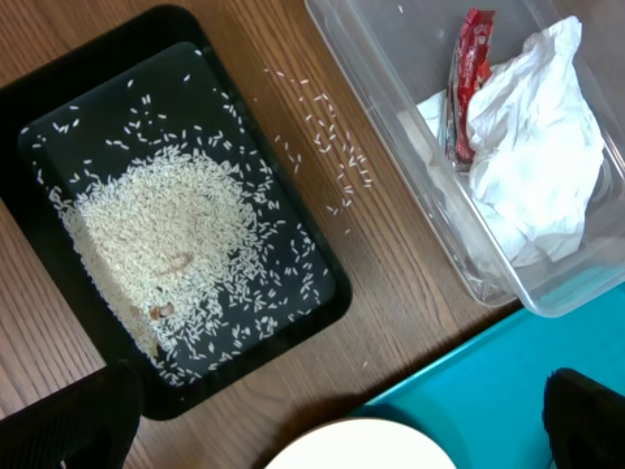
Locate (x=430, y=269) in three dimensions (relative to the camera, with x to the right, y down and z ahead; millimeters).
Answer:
(103, 30, 362)

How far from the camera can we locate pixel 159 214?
35.7cm

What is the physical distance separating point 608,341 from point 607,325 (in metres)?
0.02

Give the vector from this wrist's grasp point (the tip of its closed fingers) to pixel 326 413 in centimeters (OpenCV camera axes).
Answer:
(0.5, 11.9, 26.6)

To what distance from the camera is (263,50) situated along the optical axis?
35.8 cm

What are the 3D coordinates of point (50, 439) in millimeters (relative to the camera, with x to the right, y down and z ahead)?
(-42, 33, 70)

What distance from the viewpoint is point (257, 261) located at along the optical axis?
14.09 inches

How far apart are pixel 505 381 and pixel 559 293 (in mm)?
126

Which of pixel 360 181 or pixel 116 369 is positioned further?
pixel 360 181

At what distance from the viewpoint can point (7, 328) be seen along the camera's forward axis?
359mm

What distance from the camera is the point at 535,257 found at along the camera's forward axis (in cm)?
33.8

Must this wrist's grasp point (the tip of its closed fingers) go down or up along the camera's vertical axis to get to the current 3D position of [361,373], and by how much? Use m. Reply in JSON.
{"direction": "down", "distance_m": 0.085}

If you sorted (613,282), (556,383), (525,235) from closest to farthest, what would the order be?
(556,383)
(613,282)
(525,235)

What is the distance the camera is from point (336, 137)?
36.0cm

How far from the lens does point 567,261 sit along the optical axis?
0.35 meters

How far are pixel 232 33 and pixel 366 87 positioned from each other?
0.12 m

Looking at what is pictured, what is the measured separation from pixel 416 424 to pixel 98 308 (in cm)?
28.1

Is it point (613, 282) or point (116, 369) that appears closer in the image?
point (116, 369)

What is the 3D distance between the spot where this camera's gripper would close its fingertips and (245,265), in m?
0.27

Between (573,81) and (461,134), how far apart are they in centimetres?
9.9

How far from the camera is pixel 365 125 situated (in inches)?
14.16

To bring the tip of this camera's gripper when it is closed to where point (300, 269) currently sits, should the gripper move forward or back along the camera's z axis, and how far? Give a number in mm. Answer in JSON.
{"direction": "forward", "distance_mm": 264}

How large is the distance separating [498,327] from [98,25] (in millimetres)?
416

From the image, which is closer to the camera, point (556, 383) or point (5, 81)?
point (556, 383)

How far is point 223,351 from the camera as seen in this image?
0.36 m

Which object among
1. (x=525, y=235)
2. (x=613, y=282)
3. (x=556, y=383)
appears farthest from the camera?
(x=525, y=235)

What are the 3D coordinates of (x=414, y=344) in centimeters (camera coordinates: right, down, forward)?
(8.9, 9.6, 36.2)
